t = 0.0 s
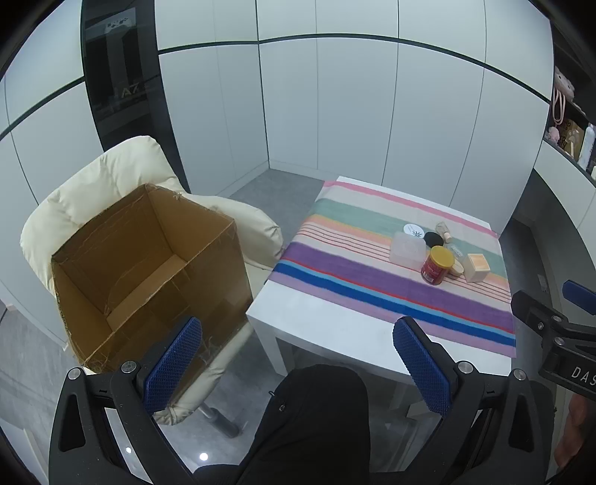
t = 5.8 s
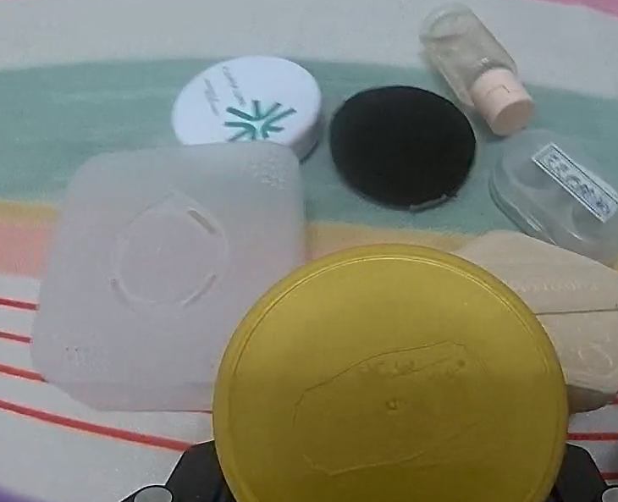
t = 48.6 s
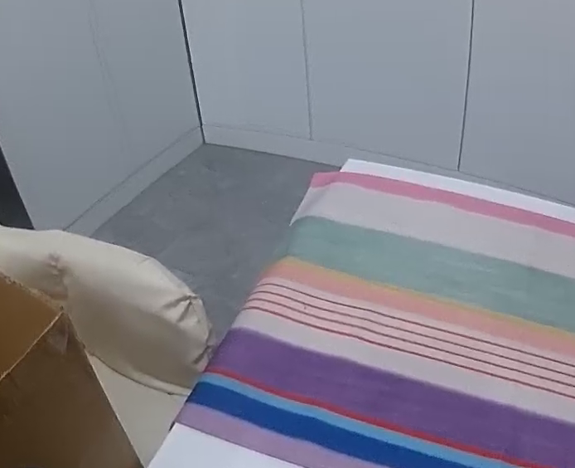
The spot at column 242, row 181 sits 157.5 centimeters from the camera.
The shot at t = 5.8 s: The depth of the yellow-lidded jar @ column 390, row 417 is 7.7 centimeters.
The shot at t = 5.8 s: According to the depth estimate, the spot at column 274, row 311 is 8.8 centimeters from the camera.
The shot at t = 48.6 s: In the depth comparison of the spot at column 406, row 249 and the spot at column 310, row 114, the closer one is the spot at column 406, row 249.
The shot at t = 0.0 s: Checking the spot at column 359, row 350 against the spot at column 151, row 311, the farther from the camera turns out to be the spot at column 359, row 350.
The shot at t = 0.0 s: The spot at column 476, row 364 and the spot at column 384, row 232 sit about 36.8 centimeters from each other.
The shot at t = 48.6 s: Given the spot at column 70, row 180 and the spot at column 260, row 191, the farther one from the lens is the spot at column 260, row 191.
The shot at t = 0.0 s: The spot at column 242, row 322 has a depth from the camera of 42.4 centimeters.
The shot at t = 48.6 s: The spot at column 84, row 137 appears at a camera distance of 132.6 centimeters.
